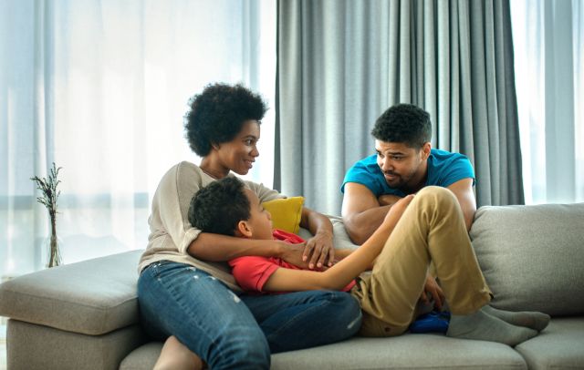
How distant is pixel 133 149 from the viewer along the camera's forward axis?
331 centimetres

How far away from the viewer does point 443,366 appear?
150 centimetres

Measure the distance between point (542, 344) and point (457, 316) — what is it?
25 cm

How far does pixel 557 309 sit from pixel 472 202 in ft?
1.60

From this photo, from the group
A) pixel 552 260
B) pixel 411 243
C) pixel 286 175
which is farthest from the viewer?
pixel 286 175

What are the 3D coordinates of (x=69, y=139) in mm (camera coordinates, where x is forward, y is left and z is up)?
(3320, 1290, 262)

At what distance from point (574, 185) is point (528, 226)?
1578 millimetres

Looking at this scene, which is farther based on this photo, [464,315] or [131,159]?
[131,159]

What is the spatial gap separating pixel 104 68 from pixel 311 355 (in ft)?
7.87

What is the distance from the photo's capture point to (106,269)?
1.92 metres

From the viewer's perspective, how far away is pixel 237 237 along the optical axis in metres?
1.74

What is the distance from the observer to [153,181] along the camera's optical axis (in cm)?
333

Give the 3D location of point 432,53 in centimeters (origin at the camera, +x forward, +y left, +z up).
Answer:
(319, -78, 73)

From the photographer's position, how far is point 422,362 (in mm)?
1502

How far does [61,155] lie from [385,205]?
2056 millimetres

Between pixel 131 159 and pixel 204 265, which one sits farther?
pixel 131 159

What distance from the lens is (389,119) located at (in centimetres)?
220

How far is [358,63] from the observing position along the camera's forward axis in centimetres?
331

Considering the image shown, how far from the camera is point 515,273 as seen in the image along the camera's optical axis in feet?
6.39

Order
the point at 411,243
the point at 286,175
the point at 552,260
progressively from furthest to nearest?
the point at 286,175 > the point at 552,260 > the point at 411,243

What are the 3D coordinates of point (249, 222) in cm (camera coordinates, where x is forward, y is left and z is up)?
(176, 13, -12)

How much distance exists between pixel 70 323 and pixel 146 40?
6.99 ft
